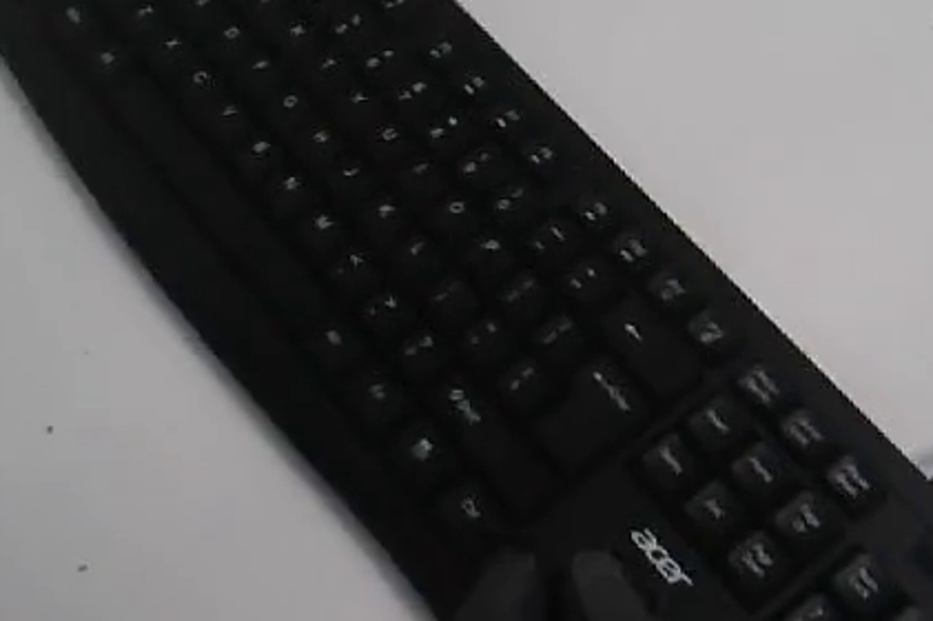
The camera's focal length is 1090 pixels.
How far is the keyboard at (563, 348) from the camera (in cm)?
35.4
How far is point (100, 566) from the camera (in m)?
0.341
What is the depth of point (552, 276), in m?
0.357
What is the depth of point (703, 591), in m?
0.317
